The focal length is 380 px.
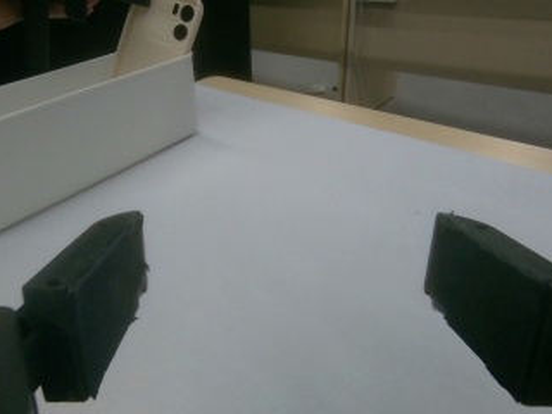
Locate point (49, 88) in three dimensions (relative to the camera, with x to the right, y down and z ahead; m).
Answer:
(-0.241, -0.126, 0.381)

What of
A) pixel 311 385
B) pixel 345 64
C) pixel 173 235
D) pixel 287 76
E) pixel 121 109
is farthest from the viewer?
pixel 287 76

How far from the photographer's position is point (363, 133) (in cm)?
42.6

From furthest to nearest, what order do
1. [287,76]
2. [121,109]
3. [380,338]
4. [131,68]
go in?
[287,76], [131,68], [121,109], [380,338]

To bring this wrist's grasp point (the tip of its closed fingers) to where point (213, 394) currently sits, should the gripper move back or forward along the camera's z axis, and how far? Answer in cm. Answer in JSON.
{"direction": "forward", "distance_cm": 8.4}

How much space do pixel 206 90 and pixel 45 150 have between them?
301mm

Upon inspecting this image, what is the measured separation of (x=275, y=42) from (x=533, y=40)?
42.38 inches

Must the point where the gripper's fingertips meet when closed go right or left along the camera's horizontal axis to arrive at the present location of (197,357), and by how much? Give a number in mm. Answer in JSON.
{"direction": "left", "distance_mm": 47}

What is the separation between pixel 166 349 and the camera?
0.22 meters

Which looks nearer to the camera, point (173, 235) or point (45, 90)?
point (173, 235)

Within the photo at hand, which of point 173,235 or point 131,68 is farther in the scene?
point 131,68

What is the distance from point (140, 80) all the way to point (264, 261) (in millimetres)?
222

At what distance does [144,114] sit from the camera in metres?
0.37

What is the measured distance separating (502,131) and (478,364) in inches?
74.28

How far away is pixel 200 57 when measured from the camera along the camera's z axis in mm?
1165

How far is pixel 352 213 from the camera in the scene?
1.034 ft

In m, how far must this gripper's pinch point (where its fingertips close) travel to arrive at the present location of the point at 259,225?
0.20

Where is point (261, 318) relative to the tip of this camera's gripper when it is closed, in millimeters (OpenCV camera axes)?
(-11, 63, 122)

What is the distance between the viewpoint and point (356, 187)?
13.53 inches

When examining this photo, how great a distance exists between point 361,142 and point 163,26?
25.2 cm

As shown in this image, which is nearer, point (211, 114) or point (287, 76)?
point (211, 114)

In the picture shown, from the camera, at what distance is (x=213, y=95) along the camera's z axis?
546 millimetres

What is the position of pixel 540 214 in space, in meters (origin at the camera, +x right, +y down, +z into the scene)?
(0.203, 0.006, 0.301)

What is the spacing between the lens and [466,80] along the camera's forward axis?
1471mm

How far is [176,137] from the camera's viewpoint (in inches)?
16.44

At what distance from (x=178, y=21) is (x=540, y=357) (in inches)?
16.93

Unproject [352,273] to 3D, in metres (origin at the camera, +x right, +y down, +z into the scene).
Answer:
(0.052, 0.046, 0.262)
